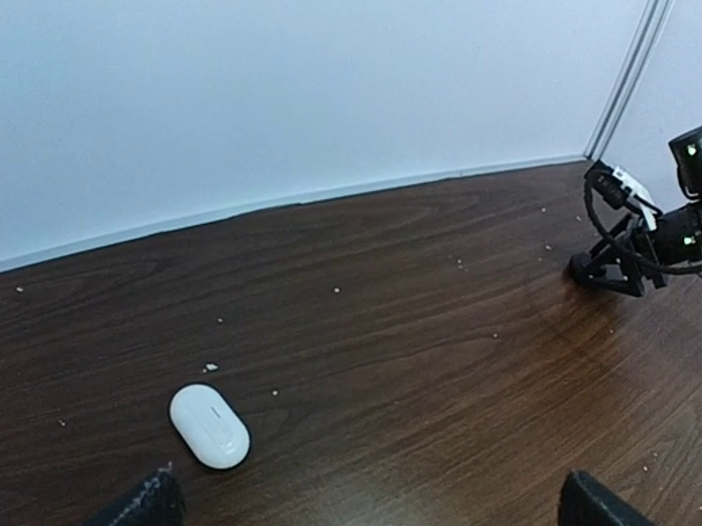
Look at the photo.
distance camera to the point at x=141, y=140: 15.7 inches
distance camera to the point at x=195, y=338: 14.2 inches
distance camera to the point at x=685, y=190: 15.0 inches
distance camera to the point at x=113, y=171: 15.9 inches
